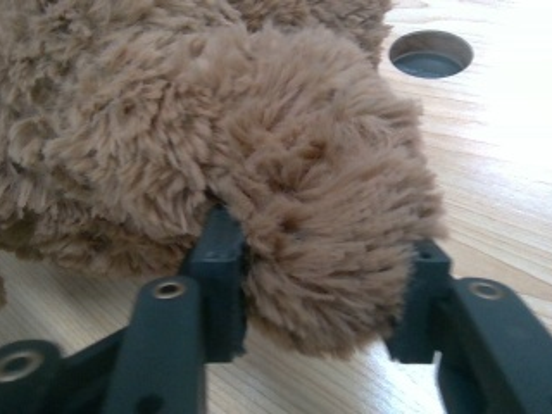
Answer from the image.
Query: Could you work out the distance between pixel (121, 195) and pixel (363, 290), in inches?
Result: roughly 2.7 inches
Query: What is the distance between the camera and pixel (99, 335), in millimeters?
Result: The camera is 163 millimeters from pixel (99, 335).
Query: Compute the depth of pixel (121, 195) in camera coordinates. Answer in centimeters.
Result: Its depth is about 10.2 centimeters.
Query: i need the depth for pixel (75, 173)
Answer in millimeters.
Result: Somewhere near 108 millimeters.
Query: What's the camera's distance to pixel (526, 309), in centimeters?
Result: The camera is 6.8 centimeters from pixel (526, 309).
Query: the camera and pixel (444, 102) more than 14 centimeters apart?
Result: Yes
